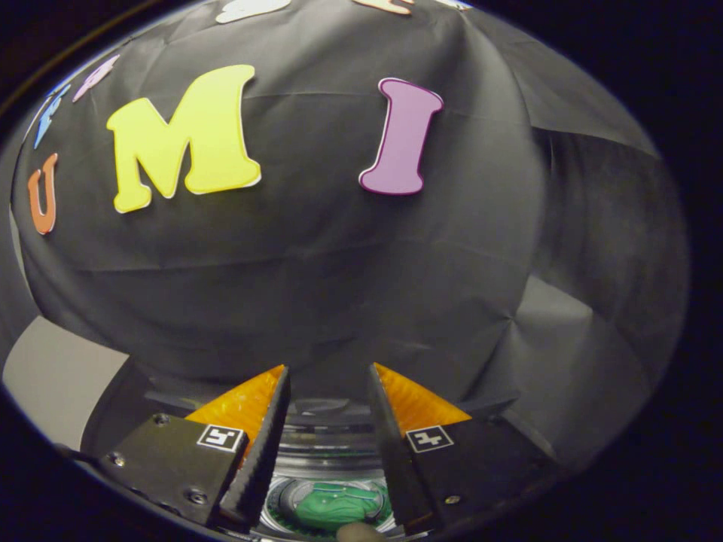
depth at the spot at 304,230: 47.6 centimetres
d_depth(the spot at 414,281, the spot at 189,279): 14.5 centimetres
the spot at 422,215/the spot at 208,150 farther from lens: The spot at 422,215
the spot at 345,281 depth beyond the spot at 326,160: 16.8 centimetres
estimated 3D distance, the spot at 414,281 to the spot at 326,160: 38.7 centimetres
